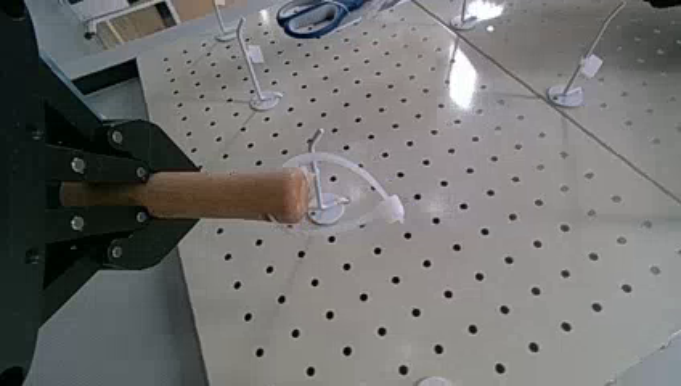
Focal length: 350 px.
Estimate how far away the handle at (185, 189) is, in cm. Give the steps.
True size ≈ 1.5 cm
Edges: (185, 172), (185, 217)
Size in the image = 217 - 172 = 45 px
Depth = focal length · true size / size in the image = 350 · 1.5 / 45 = 11.7 cm
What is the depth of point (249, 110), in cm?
40.7
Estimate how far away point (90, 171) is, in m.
0.091
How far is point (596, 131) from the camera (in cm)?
33.7
